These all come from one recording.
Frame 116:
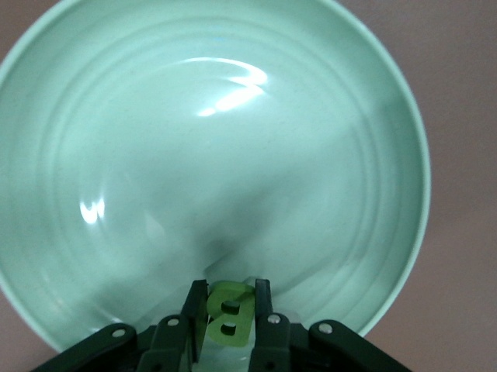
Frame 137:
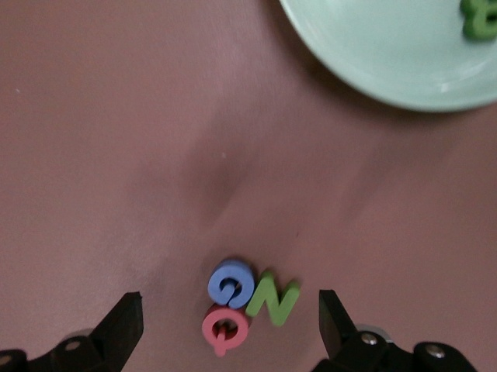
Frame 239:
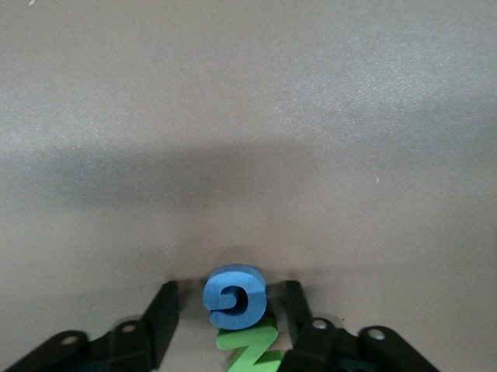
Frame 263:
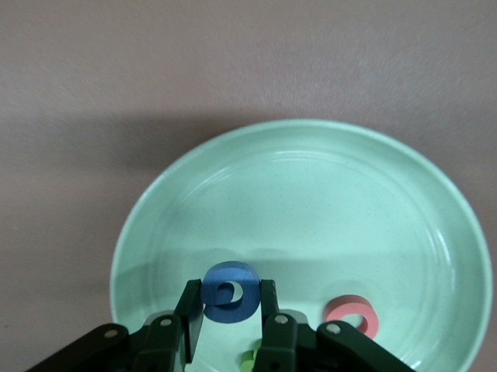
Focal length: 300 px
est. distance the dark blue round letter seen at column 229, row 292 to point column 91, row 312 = 4 in
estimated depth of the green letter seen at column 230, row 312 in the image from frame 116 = 6 in
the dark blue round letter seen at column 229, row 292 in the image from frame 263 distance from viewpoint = 6 in
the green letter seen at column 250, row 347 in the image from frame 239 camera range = 6 in
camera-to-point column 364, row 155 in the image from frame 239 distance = 6 in
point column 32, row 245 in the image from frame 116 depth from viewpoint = 5 in
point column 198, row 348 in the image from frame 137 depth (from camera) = 9 in
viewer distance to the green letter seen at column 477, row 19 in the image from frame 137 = 7 in
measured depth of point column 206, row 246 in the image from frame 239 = 6 in
